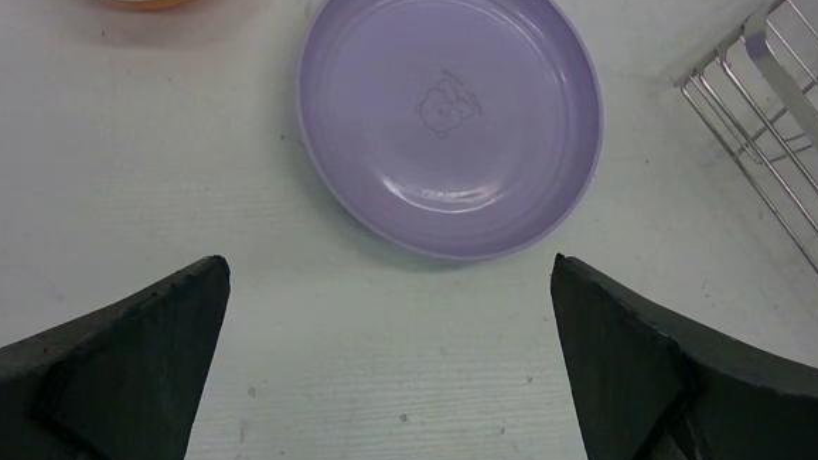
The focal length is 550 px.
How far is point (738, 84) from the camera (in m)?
0.407
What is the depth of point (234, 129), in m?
0.341
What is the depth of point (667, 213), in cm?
39.6
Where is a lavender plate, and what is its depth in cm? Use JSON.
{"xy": [452, 101], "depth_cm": 35.9}
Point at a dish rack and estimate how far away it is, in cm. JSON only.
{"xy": [791, 101], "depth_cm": 30.1}
